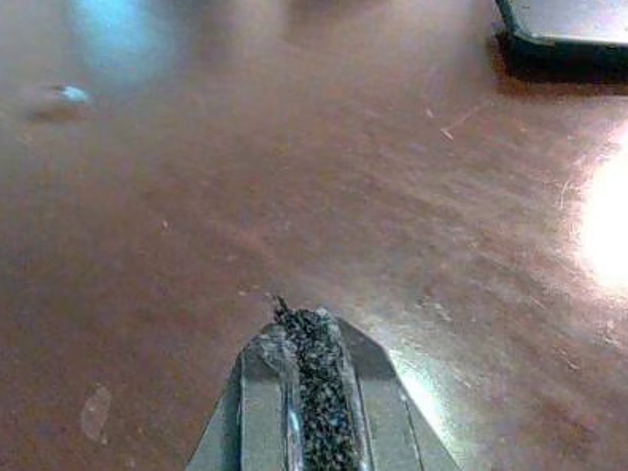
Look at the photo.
Please report the distance between the lens and the point at 282,78.
[A] 0.16 metres
[B] 0.32 metres
=> B
Please report the distance between the lens and the point at 61,198.
[A] 0.13 metres
[B] 0.24 metres
=> B
Please report the distance between the lens and the point at 131,447.
[A] 0.16 metres
[B] 0.10 metres
[C] 0.06 metres
[D] 0.04 metres
=> A
Please report the distance between the lens and the point at 608,374.
[A] 0.19 metres
[B] 0.09 metres
=> A
Please report the distance between the lens and the point at 418,56.
[A] 0.68 metres
[B] 0.35 metres
[C] 0.18 metres
[D] 0.09 metres
=> B
Please report the distance between the lens and the point at 279,245.
[A] 0.11 metres
[B] 0.23 metres
=> B
What is the Euclidean distance between the point at 282,78 and the point at 418,56?
[A] 0.04 metres
[B] 0.02 metres
[C] 0.07 metres
=> C
How far from the camera would you say the point at 376,373 is?
[A] 0.17 metres
[B] 0.09 metres
=> B
